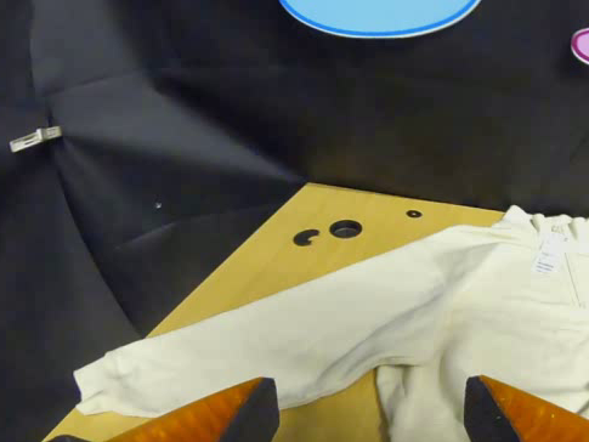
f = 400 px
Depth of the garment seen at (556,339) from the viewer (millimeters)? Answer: About 360 mm.
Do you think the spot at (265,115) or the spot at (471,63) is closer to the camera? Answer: The spot at (471,63) is the nearer one.
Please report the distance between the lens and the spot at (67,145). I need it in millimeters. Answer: 664 mm from the camera.
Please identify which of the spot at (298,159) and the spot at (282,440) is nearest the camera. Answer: The closer one is the spot at (282,440).
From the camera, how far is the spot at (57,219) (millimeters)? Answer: Its depth is about 671 mm.
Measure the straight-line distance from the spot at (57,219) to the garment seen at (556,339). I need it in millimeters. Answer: Somewhere around 852 mm.
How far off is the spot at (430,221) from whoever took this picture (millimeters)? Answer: Roughly 634 mm.
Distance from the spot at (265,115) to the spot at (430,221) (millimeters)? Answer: 362 mm
